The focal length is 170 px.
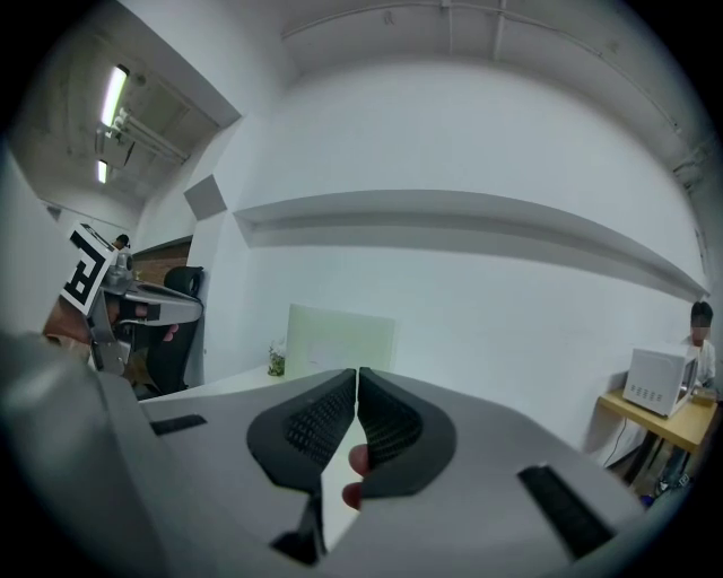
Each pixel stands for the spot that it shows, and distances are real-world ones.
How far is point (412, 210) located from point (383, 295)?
1.181ft

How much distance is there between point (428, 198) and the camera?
21.19 inches

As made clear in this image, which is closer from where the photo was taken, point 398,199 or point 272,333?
point 398,199

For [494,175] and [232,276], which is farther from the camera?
[232,276]

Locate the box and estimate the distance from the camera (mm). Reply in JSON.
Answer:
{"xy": [339, 338], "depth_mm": 310}

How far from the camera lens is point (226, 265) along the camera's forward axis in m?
0.748

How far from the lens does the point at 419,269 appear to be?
62.8cm

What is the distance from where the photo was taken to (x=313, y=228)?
76.9 cm

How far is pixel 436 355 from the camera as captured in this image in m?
0.572

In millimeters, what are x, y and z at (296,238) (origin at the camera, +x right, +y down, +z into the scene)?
(-322, -230, 787)

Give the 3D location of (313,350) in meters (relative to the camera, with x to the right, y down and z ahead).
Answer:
(-0.100, 0.132, 0.327)

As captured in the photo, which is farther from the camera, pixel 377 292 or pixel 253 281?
pixel 253 281

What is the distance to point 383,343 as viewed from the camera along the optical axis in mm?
286

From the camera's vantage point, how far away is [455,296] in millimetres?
583

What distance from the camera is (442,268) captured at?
1.994 feet

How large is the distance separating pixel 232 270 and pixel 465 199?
1112 mm

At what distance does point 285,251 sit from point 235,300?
15.98 inches

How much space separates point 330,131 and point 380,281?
0.750 m
